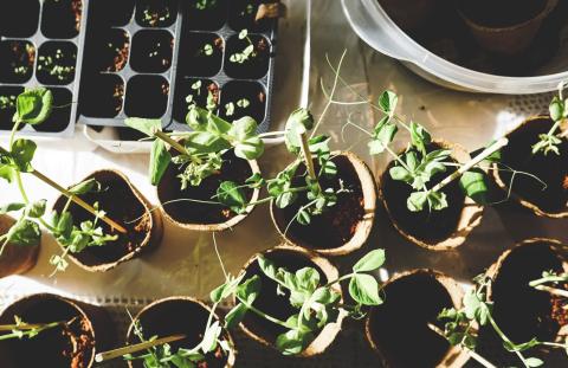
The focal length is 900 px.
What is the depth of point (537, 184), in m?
0.682
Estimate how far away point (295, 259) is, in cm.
67.1
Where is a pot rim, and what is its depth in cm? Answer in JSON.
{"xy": [465, 215], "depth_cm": 66.2}
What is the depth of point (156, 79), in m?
0.709
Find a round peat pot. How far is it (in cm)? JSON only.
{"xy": [283, 301], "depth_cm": 68.3}
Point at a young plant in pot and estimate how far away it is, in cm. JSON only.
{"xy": [298, 298], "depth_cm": 58.3}
